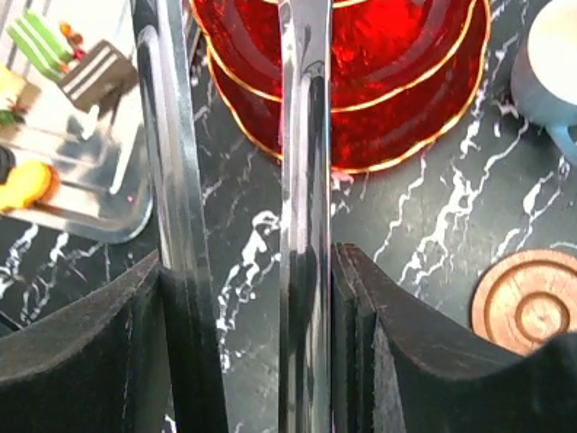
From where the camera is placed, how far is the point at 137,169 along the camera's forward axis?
1.755ft

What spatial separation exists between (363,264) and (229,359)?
0.400 m

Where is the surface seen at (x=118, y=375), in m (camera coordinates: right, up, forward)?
(-0.026, -0.025, 0.090)

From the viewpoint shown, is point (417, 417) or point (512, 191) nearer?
point (417, 417)

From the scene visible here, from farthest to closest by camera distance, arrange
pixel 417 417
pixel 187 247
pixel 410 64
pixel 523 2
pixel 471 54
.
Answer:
pixel 523 2
pixel 471 54
pixel 410 64
pixel 187 247
pixel 417 417

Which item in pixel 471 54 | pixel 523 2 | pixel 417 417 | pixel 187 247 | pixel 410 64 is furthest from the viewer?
pixel 523 2

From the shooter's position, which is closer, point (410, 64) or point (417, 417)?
point (417, 417)

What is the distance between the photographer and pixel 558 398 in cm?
4.0

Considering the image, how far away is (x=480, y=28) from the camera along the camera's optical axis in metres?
0.425

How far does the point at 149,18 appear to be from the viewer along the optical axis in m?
0.109

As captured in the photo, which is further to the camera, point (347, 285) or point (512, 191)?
point (512, 191)

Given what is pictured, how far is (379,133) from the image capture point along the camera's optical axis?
19.53 inches

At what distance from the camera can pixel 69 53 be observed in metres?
0.533

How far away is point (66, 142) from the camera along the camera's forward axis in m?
0.550

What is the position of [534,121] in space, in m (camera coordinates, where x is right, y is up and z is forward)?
(0.202, 0.078, 0.467)

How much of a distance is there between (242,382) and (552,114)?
1.085ft

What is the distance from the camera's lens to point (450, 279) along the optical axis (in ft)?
1.574

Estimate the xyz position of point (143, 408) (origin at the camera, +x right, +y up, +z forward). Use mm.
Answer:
(-27, -36, 108)

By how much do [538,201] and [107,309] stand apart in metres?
0.448

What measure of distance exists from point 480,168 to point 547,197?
5.9 cm

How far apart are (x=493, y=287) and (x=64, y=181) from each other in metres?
0.398

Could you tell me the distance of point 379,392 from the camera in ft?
0.278
